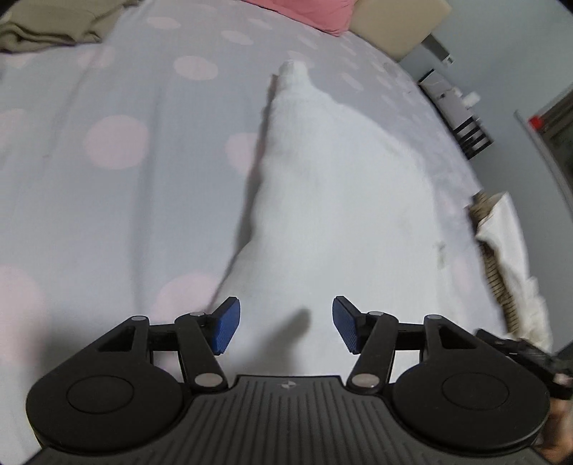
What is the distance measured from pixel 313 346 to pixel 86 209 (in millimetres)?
211

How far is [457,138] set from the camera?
1233 mm

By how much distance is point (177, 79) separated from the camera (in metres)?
0.268

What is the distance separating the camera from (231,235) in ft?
0.707

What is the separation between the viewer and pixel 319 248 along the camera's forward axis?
9.71 inches

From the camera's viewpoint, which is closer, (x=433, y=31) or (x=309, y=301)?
(x=309, y=301)

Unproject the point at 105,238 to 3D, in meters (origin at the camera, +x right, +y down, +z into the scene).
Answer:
(-0.134, 0.000, 0.160)

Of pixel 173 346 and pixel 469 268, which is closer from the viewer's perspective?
pixel 173 346

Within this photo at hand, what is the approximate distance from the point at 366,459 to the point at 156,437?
0.136 feet

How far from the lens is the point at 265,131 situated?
0.980ft

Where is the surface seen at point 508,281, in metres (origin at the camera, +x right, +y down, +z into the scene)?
(0.475, 0.092, 0.426)

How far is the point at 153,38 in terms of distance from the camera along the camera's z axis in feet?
0.943

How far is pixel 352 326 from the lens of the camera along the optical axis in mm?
112

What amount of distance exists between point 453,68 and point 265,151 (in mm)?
1790

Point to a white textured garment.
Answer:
[340, 186]

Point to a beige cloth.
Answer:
[53,25]

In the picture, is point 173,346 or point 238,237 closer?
point 173,346

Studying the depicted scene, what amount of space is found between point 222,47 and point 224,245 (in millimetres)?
364

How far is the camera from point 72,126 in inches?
6.86
